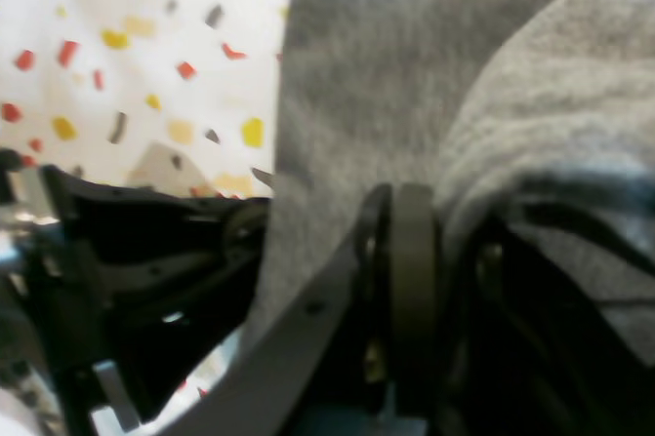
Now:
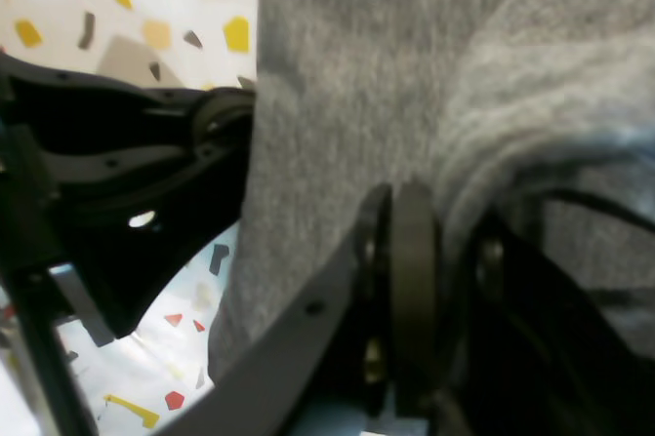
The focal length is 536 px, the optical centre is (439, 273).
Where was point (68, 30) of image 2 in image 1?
[101, 127]
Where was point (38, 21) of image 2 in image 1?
[74, 119]
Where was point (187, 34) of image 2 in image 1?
[208, 132]
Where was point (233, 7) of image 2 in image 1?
[251, 110]
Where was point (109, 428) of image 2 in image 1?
out of view
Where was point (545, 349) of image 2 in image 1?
on the gripper
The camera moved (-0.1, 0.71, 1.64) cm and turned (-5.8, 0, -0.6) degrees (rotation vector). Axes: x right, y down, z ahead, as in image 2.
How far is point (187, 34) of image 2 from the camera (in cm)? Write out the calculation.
Same point in image 1: (208, 132)
Lens distortion: small
Corrected for the turn = (208, 132) rotated by (5.8, 0, 0.6) degrees = (202, 70)
Parallax in y = 70 - 34 = 36 px
Pixels from centre = 70 - 273 = -203 px
Depth = (focal length × move down - pixels from centre × move ahead) / parallax = (536 × 0.71 - (-203) × 1.64) / 36 = (380.56 - (-332.92)) / 36 = 713.48 / 36 = 19.8 cm
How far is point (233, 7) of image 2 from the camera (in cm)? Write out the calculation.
Same point in image 1: (251, 110)
Lens distortion: small
Corrected for the turn = (251, 110) rotated by (5.8, 0, 0.6) degrees = (246, 47)
Parallax in y = 47 - 7 = 40 px
Pixels from centre = 47 - 273 = -226 px
Depth = (focal length × move down - pixels from centre × move ahead) / parallax = (536 × 0.71 - (-226) × 1.64) / 40 = (380.56 - (-370.64)) / 40 = 751.2 / 40 = 18.8 cm
